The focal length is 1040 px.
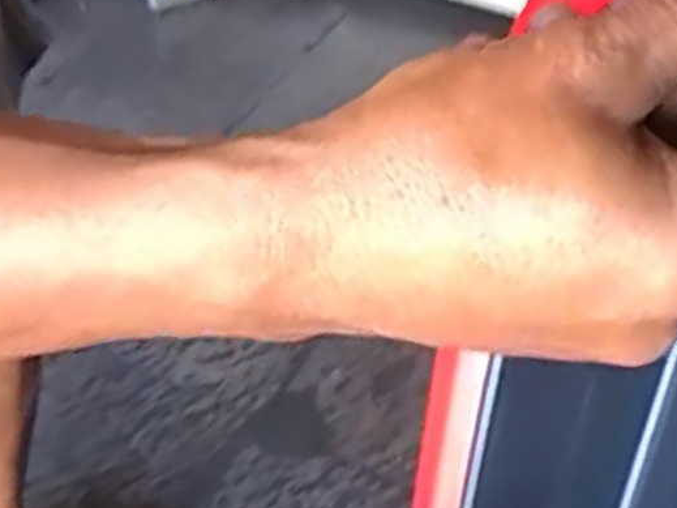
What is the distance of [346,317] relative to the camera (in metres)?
0.24

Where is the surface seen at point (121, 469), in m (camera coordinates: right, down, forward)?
(-0.215, 0.216, 1.031)

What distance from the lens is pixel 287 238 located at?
224mm

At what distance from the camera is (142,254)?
0.23 meters

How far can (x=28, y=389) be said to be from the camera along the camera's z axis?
779 mm

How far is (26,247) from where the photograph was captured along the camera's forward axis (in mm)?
232

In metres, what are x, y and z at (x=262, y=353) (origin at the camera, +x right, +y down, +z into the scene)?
(-0.081, 0.111, 1.138)

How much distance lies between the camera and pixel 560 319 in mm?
226

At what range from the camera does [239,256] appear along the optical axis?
22.6cm

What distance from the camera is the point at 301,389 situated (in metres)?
1.11

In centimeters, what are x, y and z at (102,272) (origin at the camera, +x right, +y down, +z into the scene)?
(-5.1, 0.5, 23.1)

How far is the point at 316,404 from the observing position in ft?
3.58
